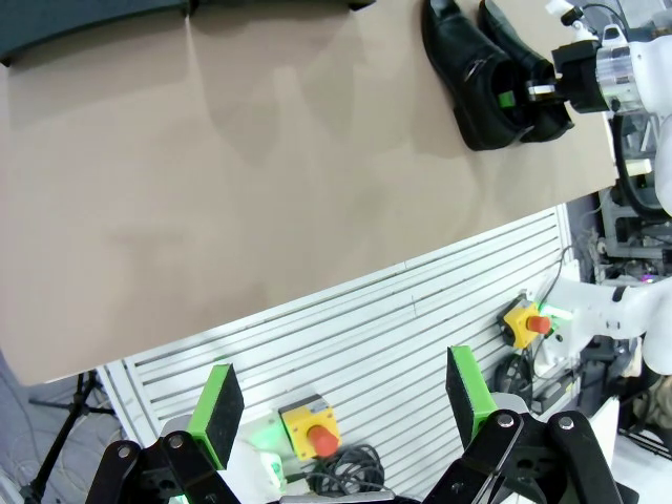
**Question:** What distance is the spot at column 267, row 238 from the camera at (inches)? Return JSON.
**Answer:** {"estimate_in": 16.5}

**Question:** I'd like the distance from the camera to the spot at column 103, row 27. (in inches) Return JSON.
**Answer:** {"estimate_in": 12.6}

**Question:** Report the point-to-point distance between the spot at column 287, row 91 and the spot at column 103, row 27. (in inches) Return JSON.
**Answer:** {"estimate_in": 9.5}

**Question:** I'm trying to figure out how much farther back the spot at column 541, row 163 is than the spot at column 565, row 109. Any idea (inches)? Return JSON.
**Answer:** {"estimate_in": 4.3}

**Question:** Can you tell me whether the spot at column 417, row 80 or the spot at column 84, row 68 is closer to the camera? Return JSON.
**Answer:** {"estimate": "spot at column 84, row 68"}

